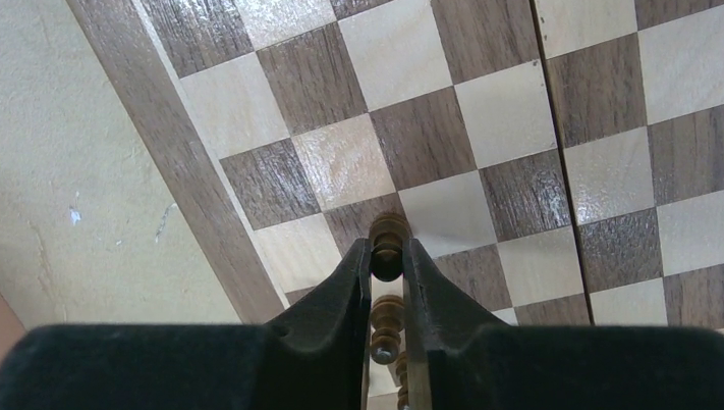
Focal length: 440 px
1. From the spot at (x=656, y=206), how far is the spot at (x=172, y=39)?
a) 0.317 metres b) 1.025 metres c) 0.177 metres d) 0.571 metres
c
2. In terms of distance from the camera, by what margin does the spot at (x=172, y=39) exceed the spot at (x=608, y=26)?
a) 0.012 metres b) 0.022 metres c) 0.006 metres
b
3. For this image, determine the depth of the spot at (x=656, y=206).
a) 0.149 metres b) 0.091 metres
a
